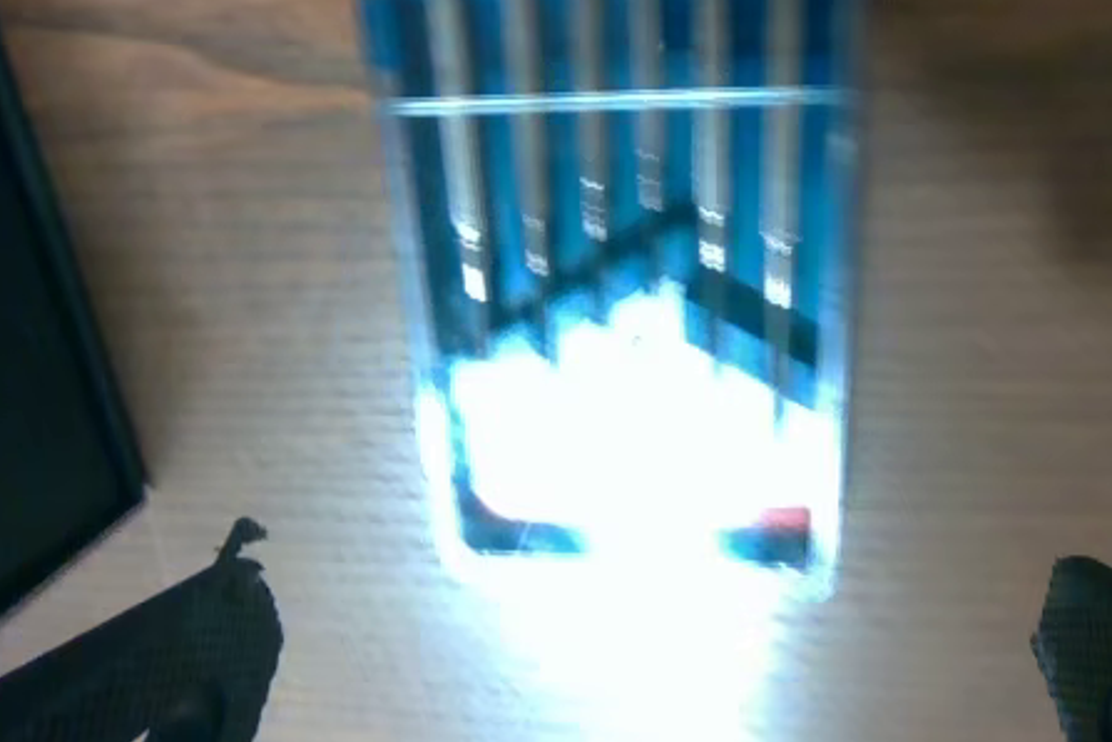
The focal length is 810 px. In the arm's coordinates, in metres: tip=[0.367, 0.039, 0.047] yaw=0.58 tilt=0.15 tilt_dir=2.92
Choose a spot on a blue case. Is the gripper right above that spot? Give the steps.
Blue case: pixel (610, 260)
Where the gripper would land: (686, 417)
Offset right in the picture ≈ -0.014 m
Offset up in the picture ≈ 0.030 m
Picture right, in the arm's axes = (cos(yaw), sin(yaw)) = (cos(0.58), sin(0.58)) = (0.836, 0.548)
Picture up, in the arm's axes = (-sin(yaw), cos(yaw)) = (-0.548, 0.836)
Move = offset right × picture right + offset up × picture up = -0.014 × (0.836, 0.548) + 0.030 × (-0.548, 0.836) = (-0.028, 0.017) m
New position = tip + move = (0.367, 0.039) + (-0.028, 0.017) = (0.339, 0.056) m
Length of the move = √((-0.028)² + 0.017²) = 0.033 m
Lined up (within 0.02 m)? 0.033 ≥ 0.02, so no
